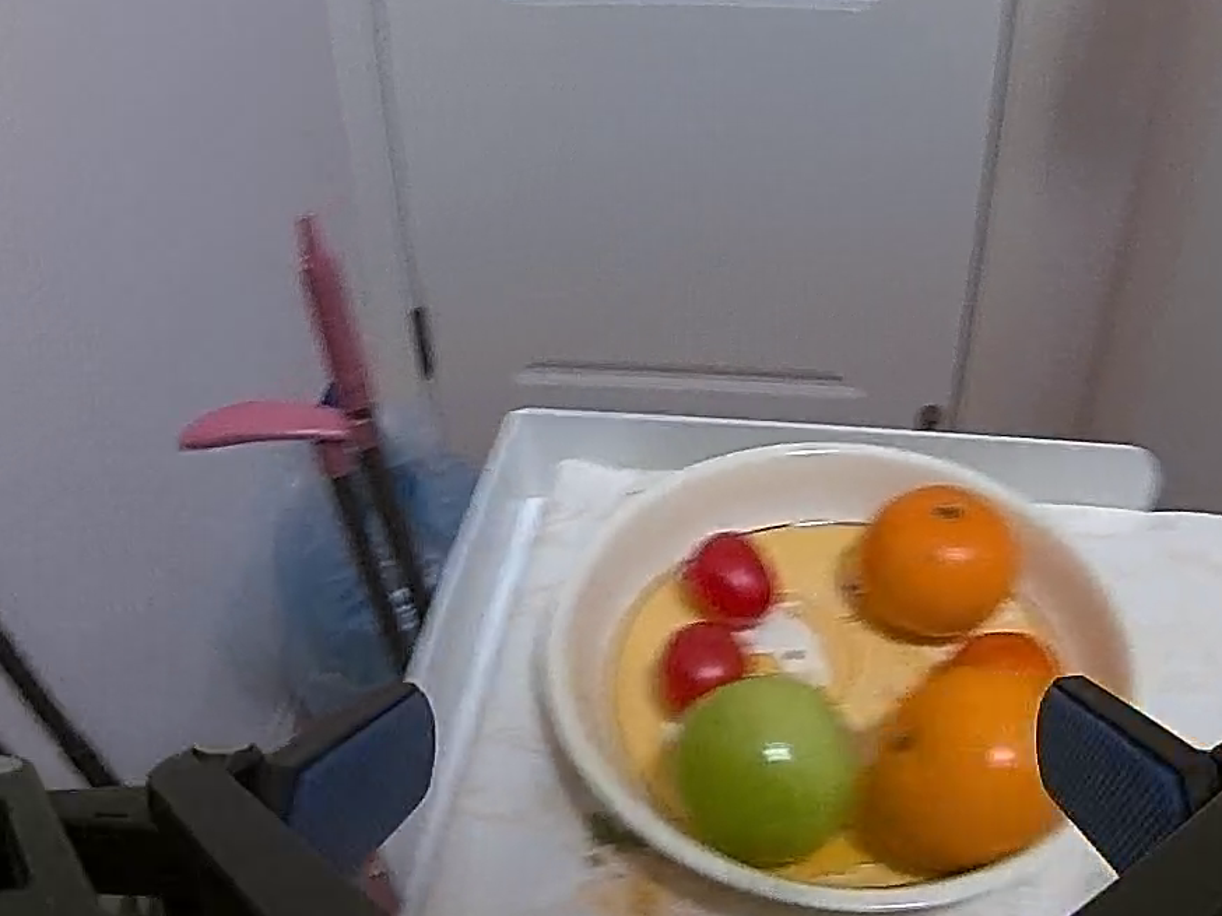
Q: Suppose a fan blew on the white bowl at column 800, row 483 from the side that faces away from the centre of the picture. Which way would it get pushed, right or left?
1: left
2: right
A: 1
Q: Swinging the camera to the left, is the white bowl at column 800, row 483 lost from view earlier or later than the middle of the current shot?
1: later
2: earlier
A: 2
